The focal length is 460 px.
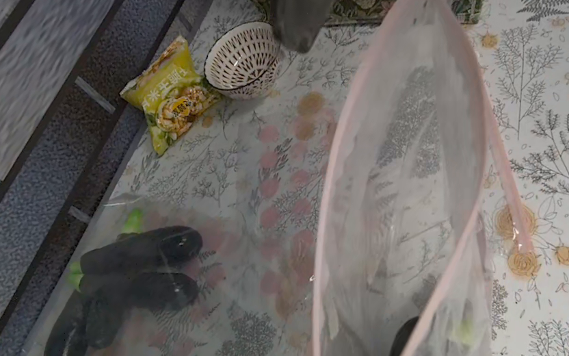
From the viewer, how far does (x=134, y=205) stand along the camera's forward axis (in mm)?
673

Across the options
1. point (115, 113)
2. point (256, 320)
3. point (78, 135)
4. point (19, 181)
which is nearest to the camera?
point (256, 320)

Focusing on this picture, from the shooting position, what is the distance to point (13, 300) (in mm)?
643

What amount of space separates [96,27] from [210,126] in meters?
0.21

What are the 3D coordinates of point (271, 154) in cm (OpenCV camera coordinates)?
(-1.3, -2.7, 61.5)

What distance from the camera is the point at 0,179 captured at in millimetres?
622

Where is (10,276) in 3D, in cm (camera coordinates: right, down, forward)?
(-35.0, 12.2, 63.9)

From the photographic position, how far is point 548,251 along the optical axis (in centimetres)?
41.4

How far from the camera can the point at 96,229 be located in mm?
669

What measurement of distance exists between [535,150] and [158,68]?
0.52 m

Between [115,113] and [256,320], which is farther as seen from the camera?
[115,113]

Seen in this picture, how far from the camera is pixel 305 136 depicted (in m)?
0.61

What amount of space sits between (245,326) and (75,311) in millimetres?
214

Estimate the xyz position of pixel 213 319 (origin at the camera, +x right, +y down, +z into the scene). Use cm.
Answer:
(-7.7, 15.2, 53.1)

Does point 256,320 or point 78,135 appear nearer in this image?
point 256,320

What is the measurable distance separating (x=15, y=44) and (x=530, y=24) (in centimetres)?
63.8

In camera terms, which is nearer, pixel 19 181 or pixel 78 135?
pixel 19 181

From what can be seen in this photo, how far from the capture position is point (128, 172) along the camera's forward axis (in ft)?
2.32

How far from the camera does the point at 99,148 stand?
73.0 centimetres

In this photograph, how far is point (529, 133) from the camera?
47.8 centimetres

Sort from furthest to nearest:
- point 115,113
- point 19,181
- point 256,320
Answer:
point 115,113 → point 19,181 → point 256,320

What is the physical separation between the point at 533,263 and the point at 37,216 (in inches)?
24.42

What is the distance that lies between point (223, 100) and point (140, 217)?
19.7 centimetres
